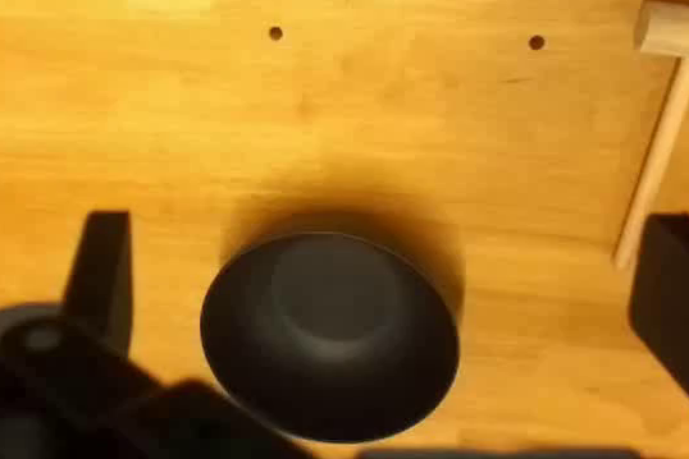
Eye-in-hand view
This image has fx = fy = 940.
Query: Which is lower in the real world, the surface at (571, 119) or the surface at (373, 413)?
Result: the surface at (571, 119)
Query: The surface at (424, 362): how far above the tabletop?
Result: 25 millimetres
